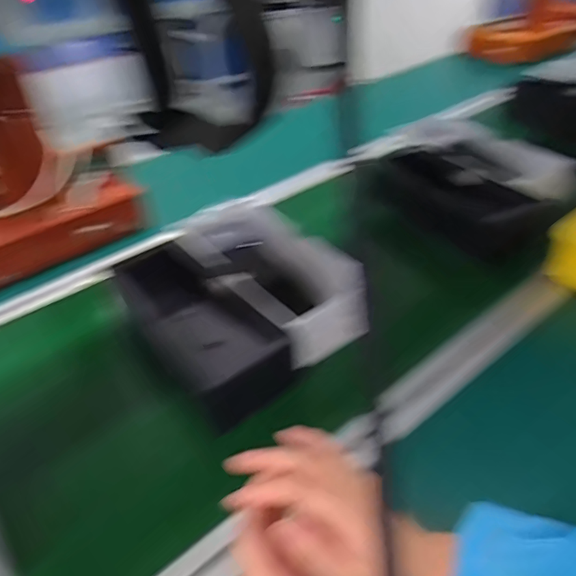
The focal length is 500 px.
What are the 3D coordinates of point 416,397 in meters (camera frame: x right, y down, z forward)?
(0.166, 0.142, 0.650)

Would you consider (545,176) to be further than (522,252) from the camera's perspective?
Yes

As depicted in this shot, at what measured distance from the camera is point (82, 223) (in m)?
0.719

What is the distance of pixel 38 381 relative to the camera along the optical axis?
2.479ft

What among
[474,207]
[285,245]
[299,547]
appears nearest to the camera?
[299,547]

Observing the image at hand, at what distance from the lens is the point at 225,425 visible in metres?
0.744

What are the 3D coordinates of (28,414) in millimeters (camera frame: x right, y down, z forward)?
(-387, 189, 741)

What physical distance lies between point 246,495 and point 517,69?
3.687ft

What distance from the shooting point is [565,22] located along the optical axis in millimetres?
1471

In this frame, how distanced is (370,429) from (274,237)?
0.965 feet

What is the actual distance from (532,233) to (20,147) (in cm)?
70.4

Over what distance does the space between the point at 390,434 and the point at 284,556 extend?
387 millimetres

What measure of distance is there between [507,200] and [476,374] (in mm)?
261

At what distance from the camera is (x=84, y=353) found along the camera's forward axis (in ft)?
2.584

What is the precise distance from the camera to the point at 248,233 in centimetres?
68.1

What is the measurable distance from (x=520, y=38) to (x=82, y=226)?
1.238 metres

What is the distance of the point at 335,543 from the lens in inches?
12.83

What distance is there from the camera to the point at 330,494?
13.31 inches

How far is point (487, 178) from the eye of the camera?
0.727 metres

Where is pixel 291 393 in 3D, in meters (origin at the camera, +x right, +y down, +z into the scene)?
(0.005, 0.154, 0.733)

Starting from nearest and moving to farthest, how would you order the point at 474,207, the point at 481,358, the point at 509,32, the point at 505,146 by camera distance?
the point at 481,358, the point at 474,207, the point at 505,146, the point at 509,32

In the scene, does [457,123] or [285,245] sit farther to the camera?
[457,123]

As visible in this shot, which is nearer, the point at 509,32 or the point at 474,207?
the point at 474,207
